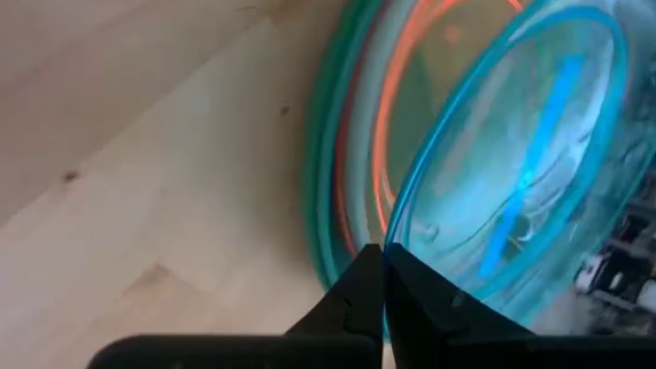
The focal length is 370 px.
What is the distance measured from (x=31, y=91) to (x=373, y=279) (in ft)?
0.374

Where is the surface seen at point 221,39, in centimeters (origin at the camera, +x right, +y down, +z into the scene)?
(-4.1, -5.5, 14.5)

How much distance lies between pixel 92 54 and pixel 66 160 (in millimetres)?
35

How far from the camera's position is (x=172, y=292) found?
163 mm

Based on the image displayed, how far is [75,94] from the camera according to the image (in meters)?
0.120

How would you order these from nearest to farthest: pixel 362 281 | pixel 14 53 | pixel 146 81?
pixel 362 281 → pixel 14 53 → pixel 146 81

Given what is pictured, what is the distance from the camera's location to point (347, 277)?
0.263ft

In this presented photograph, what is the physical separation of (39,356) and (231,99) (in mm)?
118

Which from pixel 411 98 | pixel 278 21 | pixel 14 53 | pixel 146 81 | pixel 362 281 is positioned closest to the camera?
pixel 362 281

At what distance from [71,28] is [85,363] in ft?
0.404

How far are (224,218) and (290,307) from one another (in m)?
0.076

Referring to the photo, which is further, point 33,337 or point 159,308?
point 159,308

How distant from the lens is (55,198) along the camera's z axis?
12.5 cm

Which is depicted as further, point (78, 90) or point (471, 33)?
point (471, 33)

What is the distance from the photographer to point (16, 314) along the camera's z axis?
0.417 ft

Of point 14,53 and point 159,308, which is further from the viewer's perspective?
point 159,308

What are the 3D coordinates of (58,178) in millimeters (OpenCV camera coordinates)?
(-88, -2, 124)

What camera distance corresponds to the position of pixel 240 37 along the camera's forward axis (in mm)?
150

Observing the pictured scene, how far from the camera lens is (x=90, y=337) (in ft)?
0.477

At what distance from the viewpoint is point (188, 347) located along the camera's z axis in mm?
35

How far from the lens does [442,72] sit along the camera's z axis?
8.79 inches

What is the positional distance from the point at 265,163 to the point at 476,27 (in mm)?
155

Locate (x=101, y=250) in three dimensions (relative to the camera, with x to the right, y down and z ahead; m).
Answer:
(-0.083, 0.024, 0.139)
